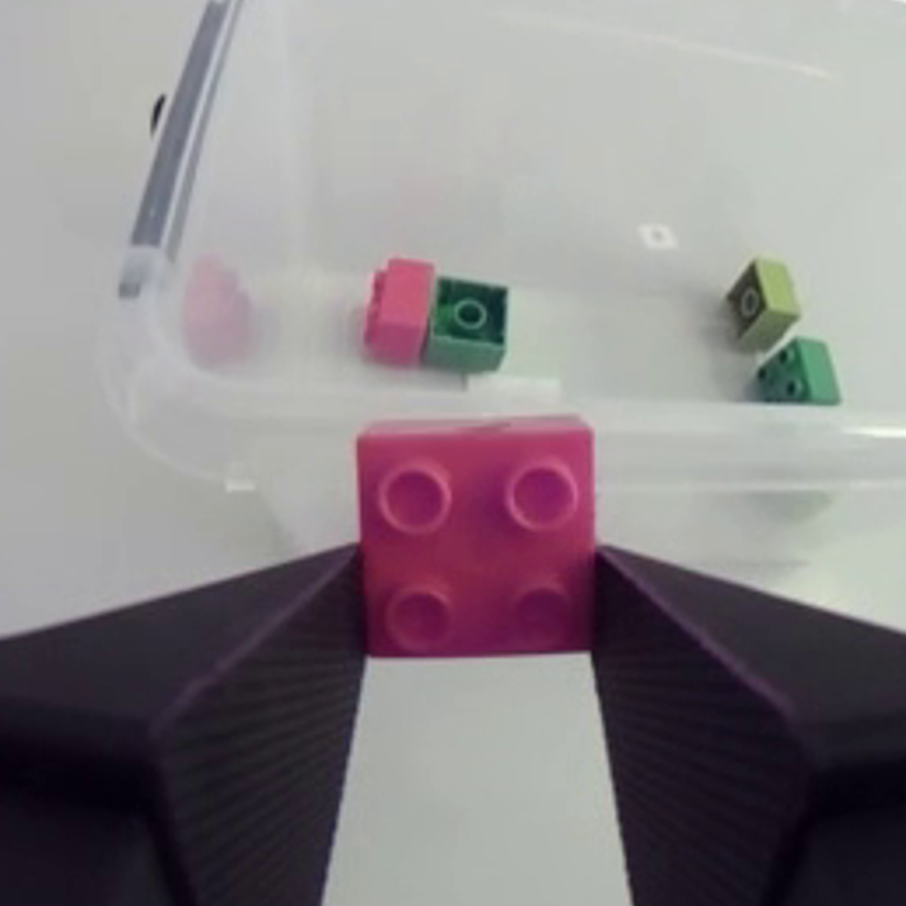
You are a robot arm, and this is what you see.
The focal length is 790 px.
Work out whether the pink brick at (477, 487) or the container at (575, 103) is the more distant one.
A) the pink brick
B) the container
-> B)
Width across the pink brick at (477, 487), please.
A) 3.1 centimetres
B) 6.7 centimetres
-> A)
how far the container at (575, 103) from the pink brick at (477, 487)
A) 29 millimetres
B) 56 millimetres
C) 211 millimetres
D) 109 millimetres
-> C)
